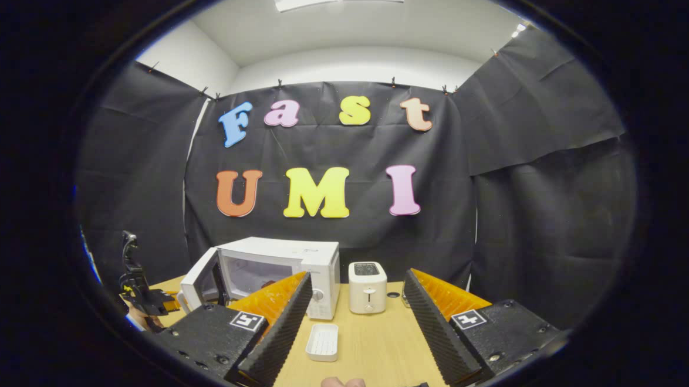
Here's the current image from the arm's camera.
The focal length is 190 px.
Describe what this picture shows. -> An open gripper faces a wooden table with a white microwave, its door open, a white toaster and a small white dish, in front of black cloth with colourful letters spelling "Fast UMI".
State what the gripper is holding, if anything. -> nothing
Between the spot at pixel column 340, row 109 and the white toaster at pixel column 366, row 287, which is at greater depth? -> The spot at pixel column 340, row 109.
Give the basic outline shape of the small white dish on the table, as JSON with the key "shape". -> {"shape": "rectangle"}
